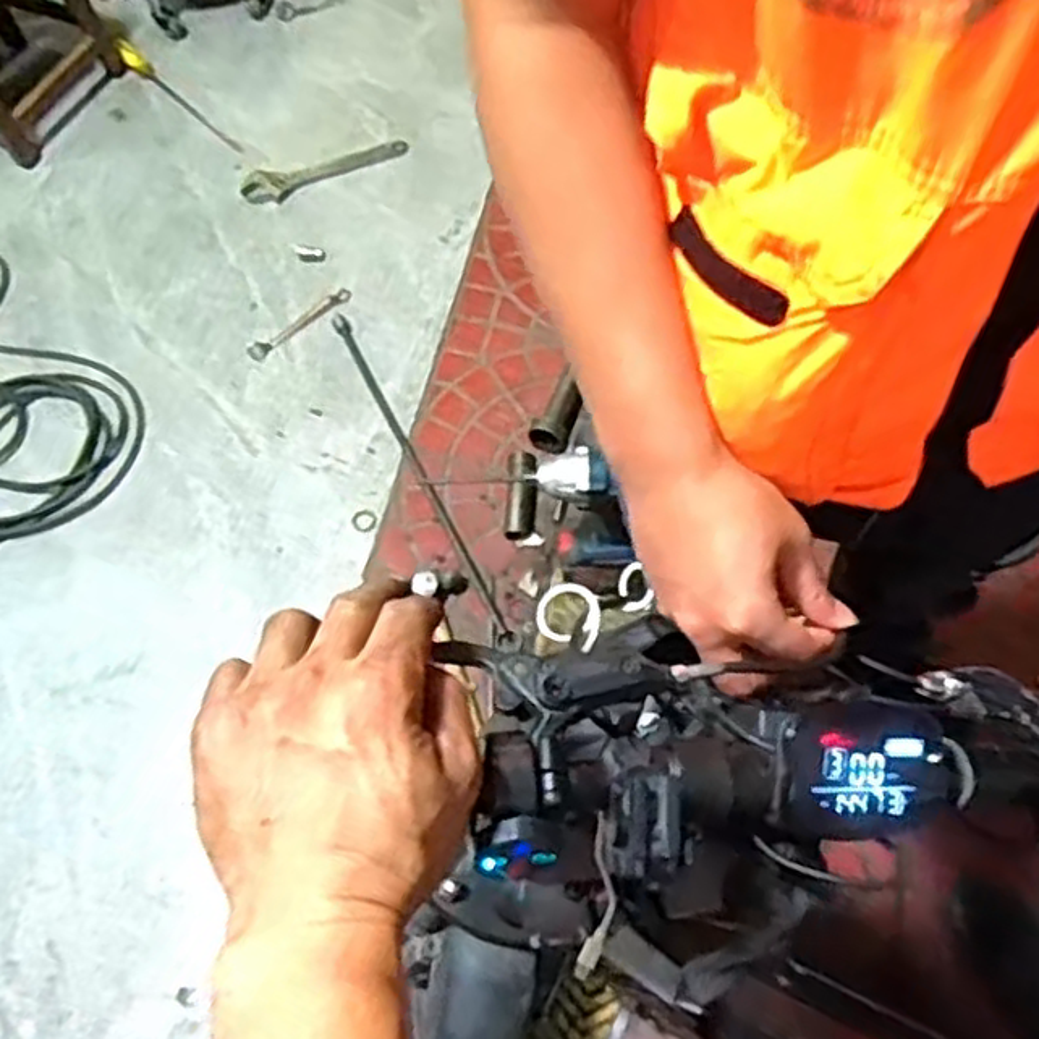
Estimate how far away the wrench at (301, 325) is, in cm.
154.4
